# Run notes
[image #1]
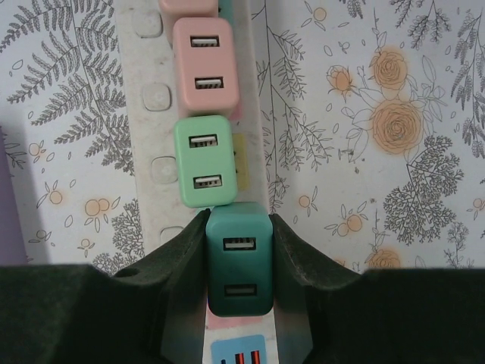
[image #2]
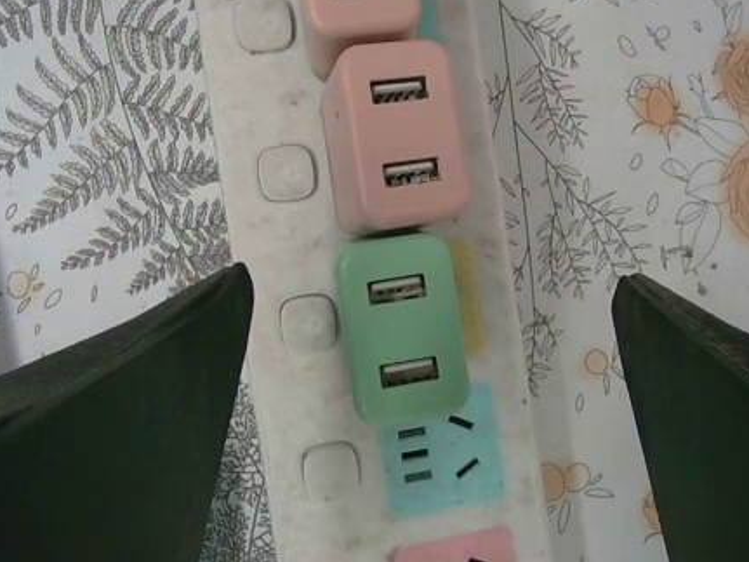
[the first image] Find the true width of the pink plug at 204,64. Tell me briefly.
The real-world width of the pink plug at 204,64 is close to 2.6 cm.
